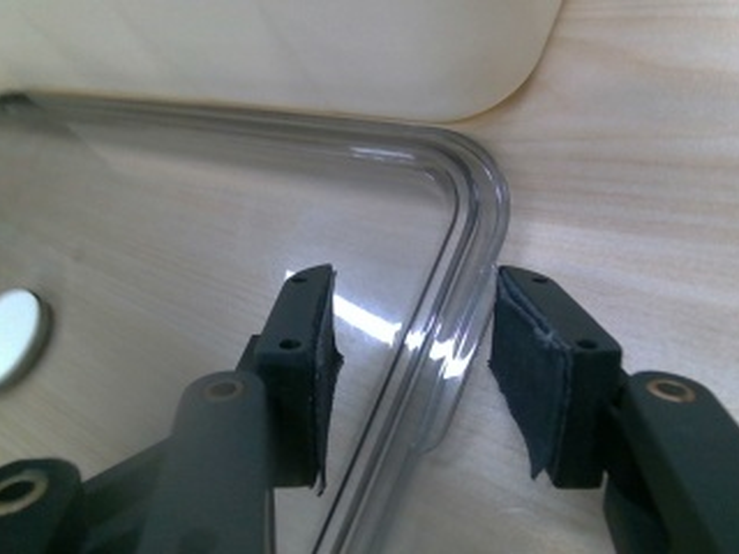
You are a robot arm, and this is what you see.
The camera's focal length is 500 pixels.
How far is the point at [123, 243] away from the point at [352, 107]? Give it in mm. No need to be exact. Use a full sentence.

distance from the point at [123, 243] to the point at [352, 107] is roughly 94 millimetres

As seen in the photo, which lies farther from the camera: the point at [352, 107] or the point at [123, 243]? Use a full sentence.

Measured from the camera, the farther of the point at [352, 107] and the point at [123, 243] is the point at [123, 243].

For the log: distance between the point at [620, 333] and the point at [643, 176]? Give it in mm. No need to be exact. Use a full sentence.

The vector from the point at [620, 333] to the point at [643, 176] has a length of 39 millimetres.

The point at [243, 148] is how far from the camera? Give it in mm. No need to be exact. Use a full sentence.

In this image, the depth of the point at [243, 148] is roughly 173 millimetres.

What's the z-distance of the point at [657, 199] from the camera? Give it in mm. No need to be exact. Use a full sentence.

The photo places the point at [657, 199] at a depth of 112 millimetres.

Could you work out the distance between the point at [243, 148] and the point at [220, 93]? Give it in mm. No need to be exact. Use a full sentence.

Between the point at [243, 148] and the point at [220, 93], the distance is 21 millimetres.

